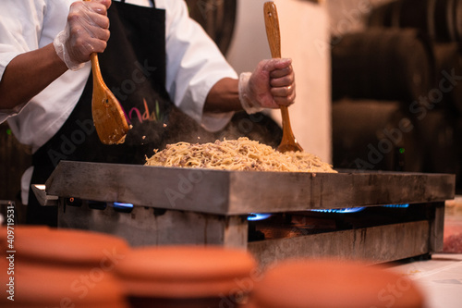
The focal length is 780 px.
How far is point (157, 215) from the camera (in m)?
1.457
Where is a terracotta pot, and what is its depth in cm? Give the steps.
Location: (334, 286)
Endpoints: (256, 284), (420, 293)
Apparent size = sqrt((420 - 256)**2 + (293 - 284)**2) = 164 px
Physical size ~ 22.1 cm
Distance = focal length * physical size / apparent size = 780 * 22.1 / 164 = 105.1 cm
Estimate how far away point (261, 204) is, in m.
1.402
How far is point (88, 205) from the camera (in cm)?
158.0
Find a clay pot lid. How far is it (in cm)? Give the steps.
Location: (185, 270)
Endpoints: (118, 274), (255, 266)
Apparent size = sqrt((255 - 118)**2 + (274 - 266)**2) = 137 px
Physical size ~ 19.2 cm
Distance = focal length * physical size / apparent size = 780 * 19.2 / 137 = 109.3 cm
